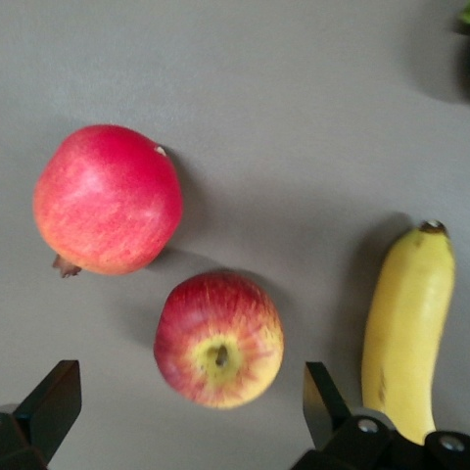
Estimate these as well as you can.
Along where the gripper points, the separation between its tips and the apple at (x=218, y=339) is 0.031 m.
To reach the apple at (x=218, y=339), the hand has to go right.
